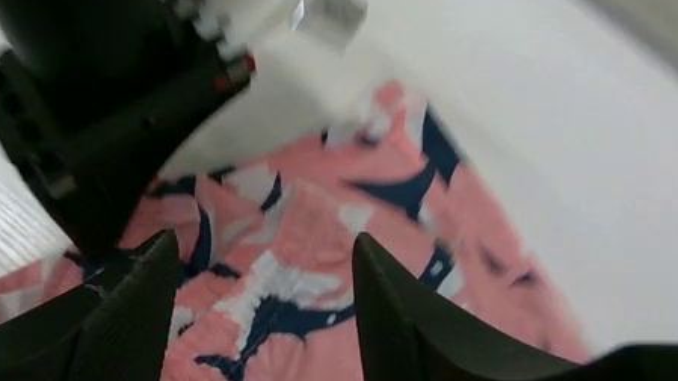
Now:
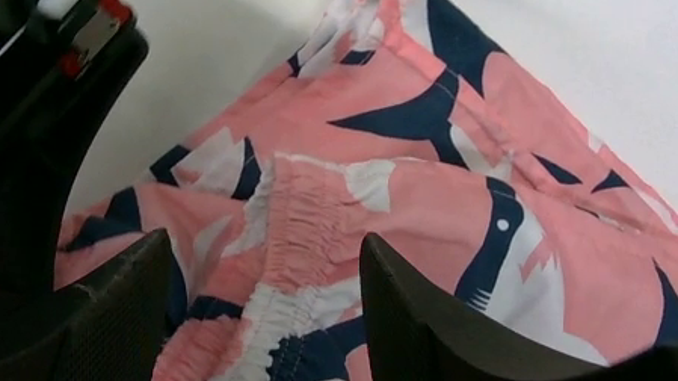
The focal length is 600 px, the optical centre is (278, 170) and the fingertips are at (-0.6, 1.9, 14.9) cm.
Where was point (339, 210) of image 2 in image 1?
[329, 226]
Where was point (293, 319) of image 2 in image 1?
[280, 285]
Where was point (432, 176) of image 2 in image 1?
[397, 225]
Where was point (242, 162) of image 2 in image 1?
[271, 188]
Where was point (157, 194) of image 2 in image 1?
[212, 190]
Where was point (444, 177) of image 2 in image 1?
[405, 228]
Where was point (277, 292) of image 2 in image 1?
[274, 260]
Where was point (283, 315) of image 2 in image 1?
[274, 280]
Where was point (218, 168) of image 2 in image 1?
[253, 187]
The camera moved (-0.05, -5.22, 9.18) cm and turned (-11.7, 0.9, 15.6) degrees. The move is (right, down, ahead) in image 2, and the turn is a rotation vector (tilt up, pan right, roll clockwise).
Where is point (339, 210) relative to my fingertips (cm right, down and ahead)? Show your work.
Same point in image 1: (329, 226)
Lens distortion: small
Corrected for the turn = (329, 226) rotated by (11.7, -0.9, -15.6) degrees = (316, 90)
Parallax in y = 90 - 210 = -120 px
Pixels from centre = 90 - 170 = -80 px
Depth = (focal length * move down - pixels from centre * move ahead) / parallax = (600 * (-5.22) - (-80) * 9.18) / (-120) = (-3132 - (-734.4)) / (-120) = -2397.6 / (-120) = 20.0 cm
Right of the camera = (x - centre x) * depth / focal length = (339 - 278) * 20.0 / 600 = 2.0 cm
Down from the camera = (y - centre y) * depth / focal length = (210 - 170) * 20.0 / 600 = 1.3 cm
From the fingertips = (right, down, depth) - fingertips = (2.0, 1.3, 20.0) - (-0.6, 1.9, 14.9) = (2.6, -0.6, 5.1) cm
Would the fingertips close on that exact spot? no
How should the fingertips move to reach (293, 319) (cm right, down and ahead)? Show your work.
Same point in image 1: (280, 285)
Lens distortion: small
Corrected for the turn = (280, 285) rotated by (11.7, -0.9, -15.6) degrees = (285, 159)
Parallax in y = 159 - 319 = -160 px
Pixels from centre = 159 - 170 = -11 px
Depth = (focal length * move down - pixels from centre * move ahead) / parallax = (600 * (-5.22) - (-11) * 9.18) / (-160) = (-3132 - (-100.98)) / (-160) = -3031.02 / (-160) = 18.9 cm
Right of the camera = (x - centre x) * depth / focal length = (293 - 278) * 18.9 / 600 = 0.5 cm
Down from the camera = (y - centre y) * depth / focal length = (319 - 170) * 18.9 / 600 = 4.7 cm
From the fingertips = (right, down, depth) - fingertips = (0.5, 4.7, 18.9) - (-0.6, 1.9, 14.9) = (1.1, 2.8, 4.0) cm
Would the fingertips close on that exact spot? no
